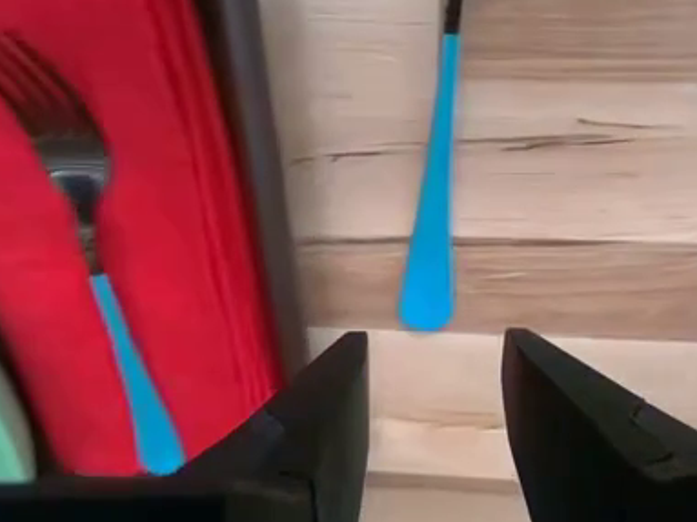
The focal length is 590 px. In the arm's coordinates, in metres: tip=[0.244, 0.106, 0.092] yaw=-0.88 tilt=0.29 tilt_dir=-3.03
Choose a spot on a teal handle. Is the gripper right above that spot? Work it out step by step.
Teal handle: at (428, 281)
Spot straight below the gripper: (454, 136)
Offset right in the picture ≈ -0.005 m
Offset up in the picture ≈ -0.057 m
Picture right, in the arm's axes = (cos(yaw), sin(yaw)) = (cos(-0.88), sin(-0.88)) = (0.637, -0.771)
Picture up, in the arm's axes = (-sin(yaw), cos(yaw)) = (0.771, 0.637)
Move = offset right * picture right + offset up * picture up = -0.005 * (0.637, -0.771) + (-0.057) * (0.771, 0.637) = (-0.047, -0.032) m
Goal = tip + move = (0.244, 0.106) + (-0.047, -0.032) = (0.197, 0.074) m
Length of the move = sqrt((-0.047)^2 + (-0.032)^2) = 0.057 m
Lined up (within 0.02 m)? 0.057 >= 0.02, so no
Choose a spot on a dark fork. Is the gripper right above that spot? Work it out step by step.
Dark fork: at (20, 75)
Spot straight below the gripper: (454, 136)
Offset right in the picture ≈ -0.140 m
Offset up in the picture ≈ 0.017 m
Picture right, in the arm's axes = (cos(yaw), sin(yaw)) = (cos(-0.88), sin(-0.88)) = (0.637, -0.771)
Picture up, in the arm's axes = (-sin(yaw), cos(yaw)) = (0.771, 0.637)
Move = offset right * picture right + offset up * picture up = -0.140 * (0.637, -0.771) + 0.017 * (0.771, 0.637) = (-0.076, 0.119) m
Goal = tip + move = (0.244, 0.106) + (-0.076, 0.119) = (0.168, 0.225) m
Length of the move = sqrt((-0.076)^2 + 0.119^2) = 0.141 m
Lined up (within 0.02 m)? 0.141 >= 0.02, so no
